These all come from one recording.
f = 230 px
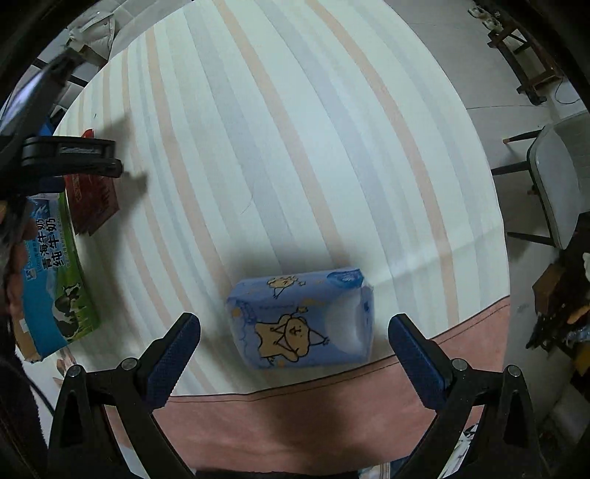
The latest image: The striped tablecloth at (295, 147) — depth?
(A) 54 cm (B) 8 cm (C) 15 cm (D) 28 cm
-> C
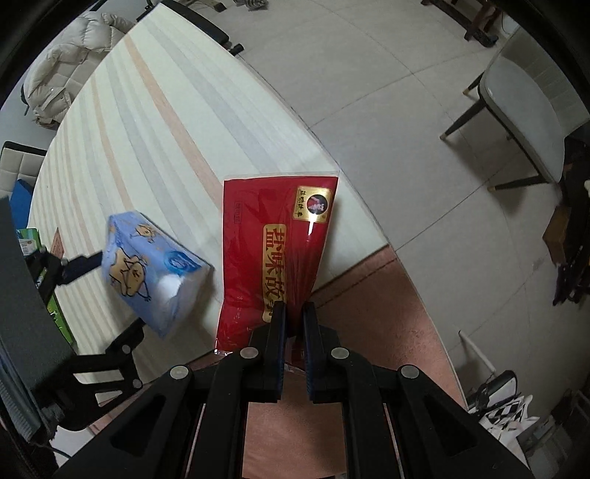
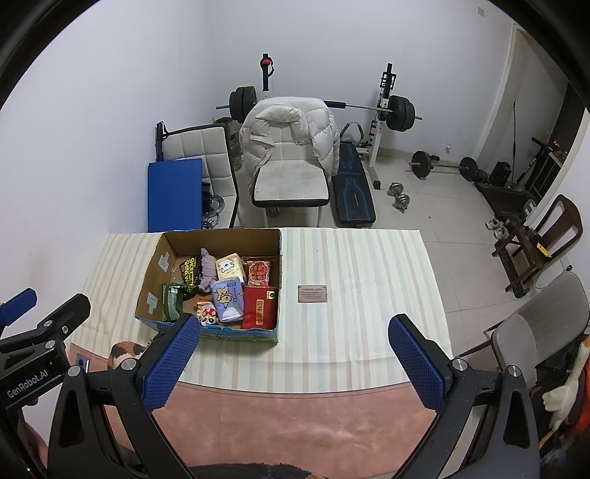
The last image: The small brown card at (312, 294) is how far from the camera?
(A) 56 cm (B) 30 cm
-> A
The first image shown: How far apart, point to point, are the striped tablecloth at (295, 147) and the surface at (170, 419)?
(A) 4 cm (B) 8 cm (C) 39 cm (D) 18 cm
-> C
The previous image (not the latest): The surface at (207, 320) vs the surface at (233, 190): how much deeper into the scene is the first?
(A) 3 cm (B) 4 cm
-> B
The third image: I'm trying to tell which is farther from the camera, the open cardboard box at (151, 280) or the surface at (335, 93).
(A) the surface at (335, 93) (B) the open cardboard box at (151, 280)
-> A
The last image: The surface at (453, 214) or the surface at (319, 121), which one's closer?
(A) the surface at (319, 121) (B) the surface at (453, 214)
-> A
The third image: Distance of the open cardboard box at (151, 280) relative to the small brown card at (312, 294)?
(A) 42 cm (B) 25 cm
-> A
